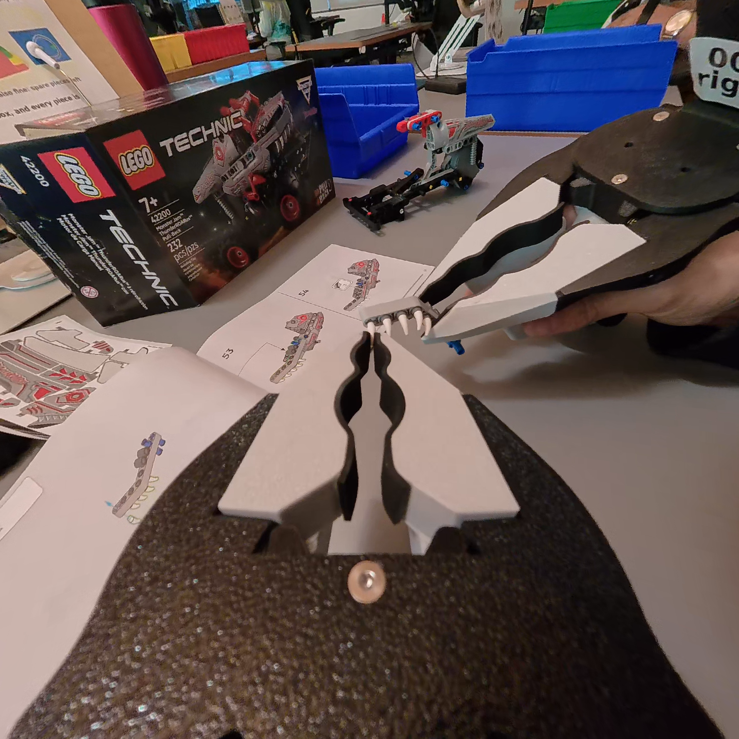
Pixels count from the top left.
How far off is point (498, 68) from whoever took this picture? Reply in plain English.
49.4 cm from the camera.
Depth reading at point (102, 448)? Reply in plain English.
Roughly 18.2 cm from the viewpoint.
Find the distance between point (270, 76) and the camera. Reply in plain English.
29.8 cm from the camera.
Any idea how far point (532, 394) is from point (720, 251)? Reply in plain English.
Straight line: 10.9 cm.
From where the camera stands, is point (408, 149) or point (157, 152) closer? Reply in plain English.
Going with point (157, 152).
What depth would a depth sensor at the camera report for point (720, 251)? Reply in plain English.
Close to 14.6 cm.
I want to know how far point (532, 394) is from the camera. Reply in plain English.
Around 20.4 cm.
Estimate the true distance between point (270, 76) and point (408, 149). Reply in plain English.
It's about 31.0 cm.
